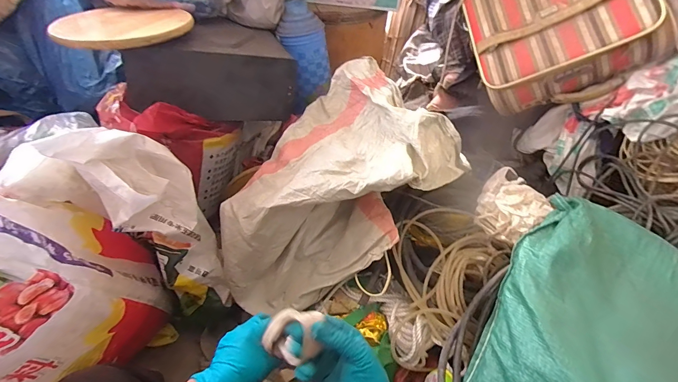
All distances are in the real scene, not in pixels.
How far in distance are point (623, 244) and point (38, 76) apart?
4.673 ft

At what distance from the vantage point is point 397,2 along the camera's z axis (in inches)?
42.27

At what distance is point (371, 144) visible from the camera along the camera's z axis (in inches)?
31.12

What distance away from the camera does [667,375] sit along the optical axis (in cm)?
50.9

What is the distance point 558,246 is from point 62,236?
0.92 m

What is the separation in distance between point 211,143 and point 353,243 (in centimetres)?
45.8

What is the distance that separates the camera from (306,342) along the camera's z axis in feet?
1.18

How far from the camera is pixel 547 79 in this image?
0.86 m

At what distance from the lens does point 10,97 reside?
95.5 centimetres

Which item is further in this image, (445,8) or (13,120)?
(445,8)

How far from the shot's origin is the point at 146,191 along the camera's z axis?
0.66 metres

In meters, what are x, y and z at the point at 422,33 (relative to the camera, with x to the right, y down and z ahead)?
(0.314, -0.591, 1.253)

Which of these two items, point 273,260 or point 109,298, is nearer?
point 109,298

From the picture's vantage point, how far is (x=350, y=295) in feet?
2.77

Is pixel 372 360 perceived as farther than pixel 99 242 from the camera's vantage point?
No

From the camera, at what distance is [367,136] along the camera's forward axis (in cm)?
81.7

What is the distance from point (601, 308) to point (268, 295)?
0.71 m

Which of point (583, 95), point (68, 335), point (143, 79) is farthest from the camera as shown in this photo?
point (583, 95)

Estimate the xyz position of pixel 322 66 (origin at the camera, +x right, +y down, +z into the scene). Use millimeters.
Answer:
(-54, -402, 1077)

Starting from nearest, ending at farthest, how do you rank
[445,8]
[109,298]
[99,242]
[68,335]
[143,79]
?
[68,335]
[109,298]
[99,242]
[143,79]
[445,8]

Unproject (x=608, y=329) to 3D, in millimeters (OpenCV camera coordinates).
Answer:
(468, 240, 579)

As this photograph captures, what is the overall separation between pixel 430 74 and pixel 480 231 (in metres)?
0.60

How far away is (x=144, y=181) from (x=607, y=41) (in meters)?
1.05
